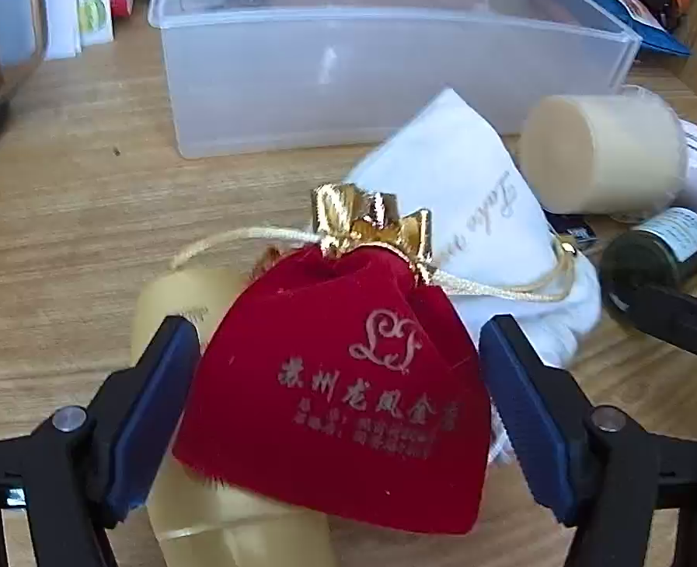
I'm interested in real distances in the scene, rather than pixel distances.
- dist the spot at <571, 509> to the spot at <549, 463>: 11 mm
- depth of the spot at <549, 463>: 74 mm
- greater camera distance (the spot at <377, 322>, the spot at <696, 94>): the spot at <696, 94>
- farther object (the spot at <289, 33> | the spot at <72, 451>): the spot at <289, 33>
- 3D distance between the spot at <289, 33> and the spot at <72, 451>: 162 mm
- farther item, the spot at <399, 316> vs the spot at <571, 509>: the spot at <399, 316>
